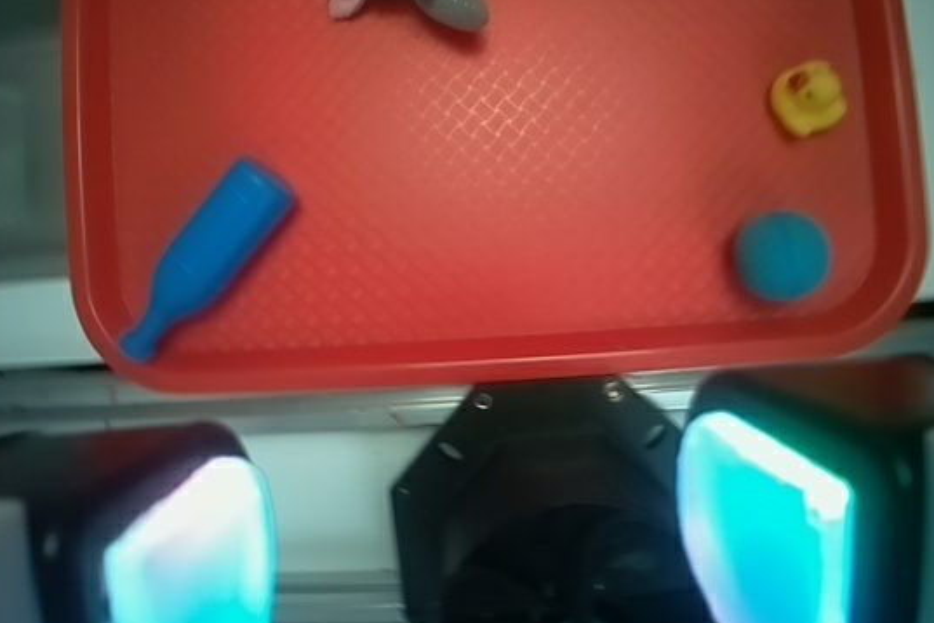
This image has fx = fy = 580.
grip width for the yellow duck: 3.3 cm
the blue bottle at (251, 200) measured width: 3.1 cm
estimated depth of the blue bottle at (251, 200): 24.8 cm
